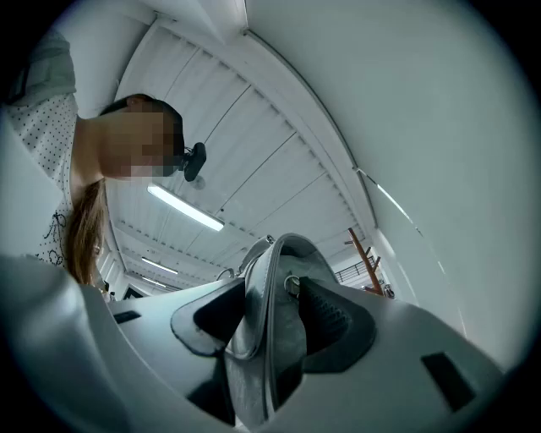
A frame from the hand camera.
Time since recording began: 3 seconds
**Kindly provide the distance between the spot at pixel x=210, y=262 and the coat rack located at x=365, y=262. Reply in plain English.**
Best guess: 3.91 m.

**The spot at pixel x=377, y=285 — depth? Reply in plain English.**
Its depth is about 0.51 m.

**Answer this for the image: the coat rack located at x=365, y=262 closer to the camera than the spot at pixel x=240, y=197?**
Yes

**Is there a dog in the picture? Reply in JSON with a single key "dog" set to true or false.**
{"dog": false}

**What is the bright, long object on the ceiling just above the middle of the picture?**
It is a lit strip light.

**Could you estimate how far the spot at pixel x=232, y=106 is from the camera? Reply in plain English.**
Close to 1.13 m.

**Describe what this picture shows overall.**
A wide, round-edged view looks up from a gripper in a white room with a ridged ceiling and long strip lights. A grey bag-like item with a metal ring is between the black-padded jaws. On the left, a person with a blurred face wears a dark device on their head and a light dotted top.

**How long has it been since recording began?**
It has been 3 seconds since recording began.

